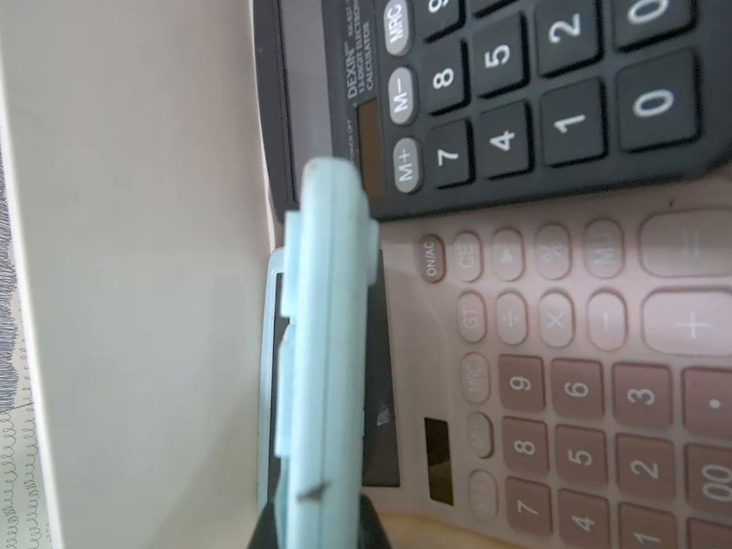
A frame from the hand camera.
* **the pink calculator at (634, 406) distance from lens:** 0.145 meters.
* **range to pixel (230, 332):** 0.190 meters.
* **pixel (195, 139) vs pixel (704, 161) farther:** Pixel (195, 139).
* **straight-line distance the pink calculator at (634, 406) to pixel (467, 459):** 0.059 meters.
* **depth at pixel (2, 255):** 0.497 meters.
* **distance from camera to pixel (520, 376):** 0.160 meters.
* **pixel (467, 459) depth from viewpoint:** 0.173 meters.
